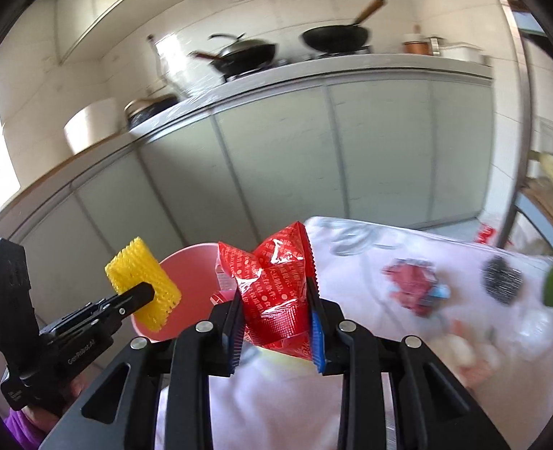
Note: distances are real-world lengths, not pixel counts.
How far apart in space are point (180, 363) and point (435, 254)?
32.3cm

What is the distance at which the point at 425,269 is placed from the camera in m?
0.206

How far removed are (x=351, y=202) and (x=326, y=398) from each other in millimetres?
772

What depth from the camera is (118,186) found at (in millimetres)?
668

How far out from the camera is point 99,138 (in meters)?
0.712

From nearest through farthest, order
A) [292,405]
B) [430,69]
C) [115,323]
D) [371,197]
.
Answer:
[115,323]
[292,405]
[430,69]
[371,197]

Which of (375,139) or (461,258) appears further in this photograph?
(375,139)

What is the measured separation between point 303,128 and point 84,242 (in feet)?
2.648

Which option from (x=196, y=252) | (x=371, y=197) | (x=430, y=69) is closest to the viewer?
(x=196, y=252)

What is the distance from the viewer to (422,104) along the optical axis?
1.897ft

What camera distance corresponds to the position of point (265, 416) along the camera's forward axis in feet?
0.531

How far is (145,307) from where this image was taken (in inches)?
6.48

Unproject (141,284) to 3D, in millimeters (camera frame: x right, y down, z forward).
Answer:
(-117, 51, 161)

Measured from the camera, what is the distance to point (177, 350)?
60 millimetres

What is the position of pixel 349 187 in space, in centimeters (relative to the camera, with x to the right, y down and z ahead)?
(28.0, -14.2, 81.3)

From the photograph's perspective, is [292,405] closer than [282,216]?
Yes

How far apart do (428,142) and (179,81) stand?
54.16 inches

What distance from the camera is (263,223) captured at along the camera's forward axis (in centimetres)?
94.3

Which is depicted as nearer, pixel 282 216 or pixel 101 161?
pixel 101 161

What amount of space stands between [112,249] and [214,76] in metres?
1.081

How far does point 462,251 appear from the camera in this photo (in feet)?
0.764

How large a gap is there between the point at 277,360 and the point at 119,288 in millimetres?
180

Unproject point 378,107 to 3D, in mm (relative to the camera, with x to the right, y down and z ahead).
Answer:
(344, -399, 619)
